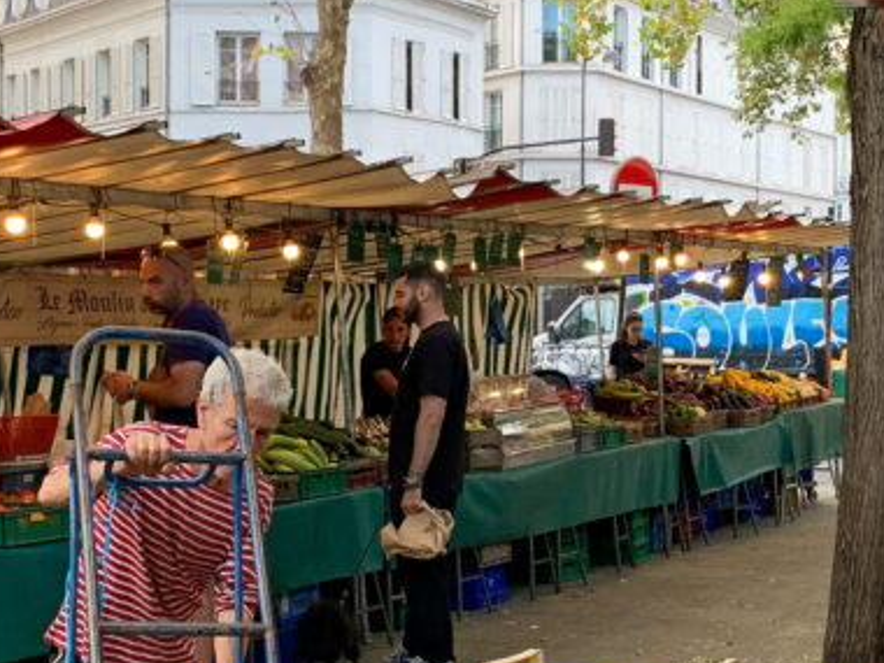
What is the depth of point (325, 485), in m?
9.734
